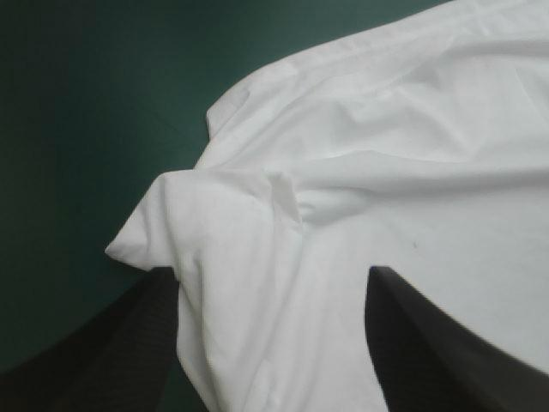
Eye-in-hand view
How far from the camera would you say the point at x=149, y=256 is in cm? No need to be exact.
around 32 cm
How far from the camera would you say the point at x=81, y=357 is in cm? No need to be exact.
around 7 cm
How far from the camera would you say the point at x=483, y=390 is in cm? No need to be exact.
around 6 cm
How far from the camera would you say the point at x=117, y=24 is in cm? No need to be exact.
around 38 cm
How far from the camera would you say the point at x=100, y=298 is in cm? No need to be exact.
around 31 cm
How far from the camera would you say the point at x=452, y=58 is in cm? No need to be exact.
around 38 cm
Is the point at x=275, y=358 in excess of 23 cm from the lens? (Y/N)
Y
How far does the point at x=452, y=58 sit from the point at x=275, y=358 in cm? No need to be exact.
around 30 cm
